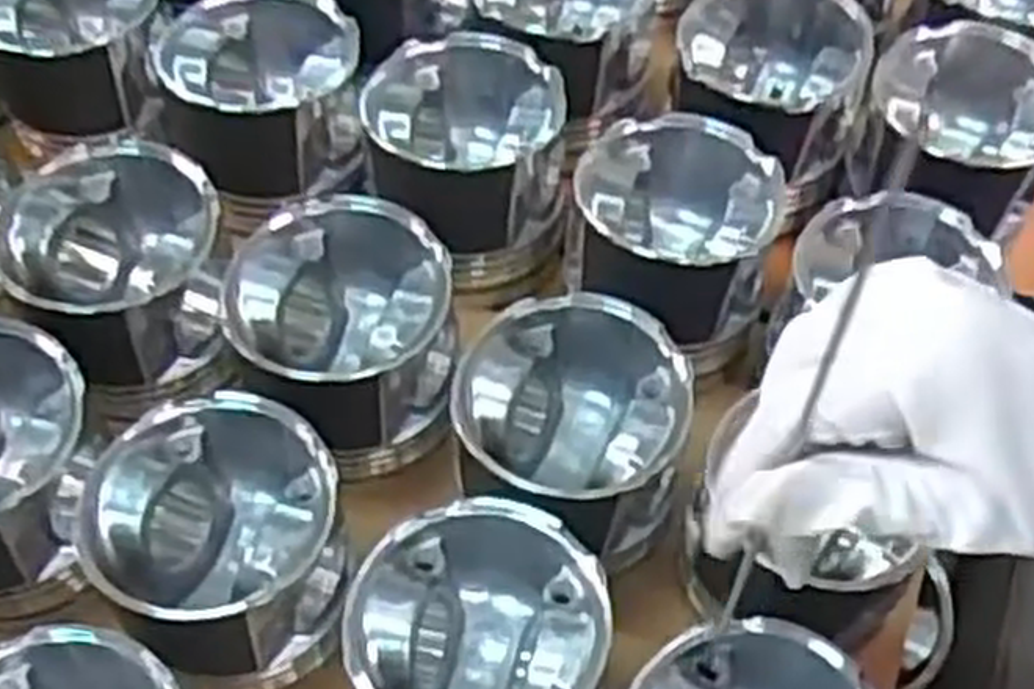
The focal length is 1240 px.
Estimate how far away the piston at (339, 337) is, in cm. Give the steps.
Edge pixels: (343, 195), (344, 479)
Physical span ≈ 12.1 cm
Span in the image = sqrt((344 - 343)^2 + (479 - 195)^2) = 284 px
Distance from the camera = focal length * physical span / span in the image = 1240 * 12.1 / 284 = 52.8 cm
